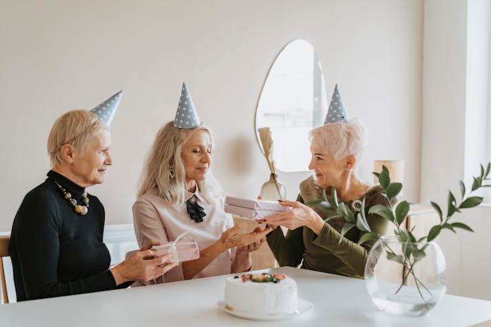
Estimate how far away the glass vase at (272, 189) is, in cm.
378.3
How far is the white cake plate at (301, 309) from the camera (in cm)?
152.0
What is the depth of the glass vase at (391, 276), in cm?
153.6
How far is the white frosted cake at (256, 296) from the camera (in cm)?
153.2
